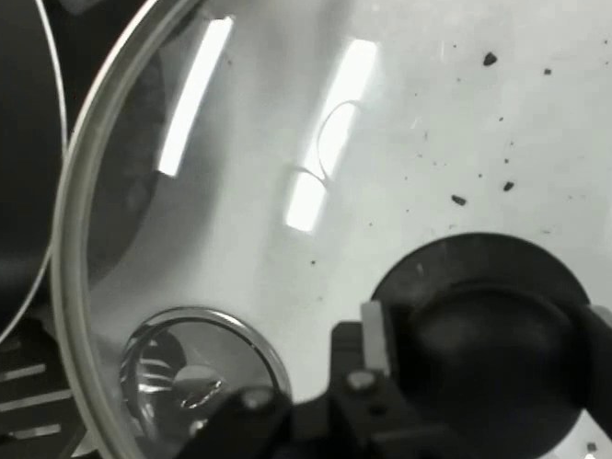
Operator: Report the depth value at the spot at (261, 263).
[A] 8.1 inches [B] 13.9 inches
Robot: [B] 13.9 inches
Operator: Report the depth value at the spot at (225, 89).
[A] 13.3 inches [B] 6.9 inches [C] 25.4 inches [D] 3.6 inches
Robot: [A] 13.3 inches
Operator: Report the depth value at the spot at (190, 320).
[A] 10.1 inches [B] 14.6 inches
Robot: [B] 14.6 inches
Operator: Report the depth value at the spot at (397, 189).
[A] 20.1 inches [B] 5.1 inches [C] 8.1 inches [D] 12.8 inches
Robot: [D] 12.8 inches
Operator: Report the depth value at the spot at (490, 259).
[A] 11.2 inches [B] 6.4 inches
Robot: [B] 6.4 inches
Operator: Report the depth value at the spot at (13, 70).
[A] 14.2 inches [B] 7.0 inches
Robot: [A] 14.2 inches
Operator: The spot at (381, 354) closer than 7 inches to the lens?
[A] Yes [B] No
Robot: [A] Yes
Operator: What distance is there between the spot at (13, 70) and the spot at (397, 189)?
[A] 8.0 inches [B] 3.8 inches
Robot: [A] 8.0 inches
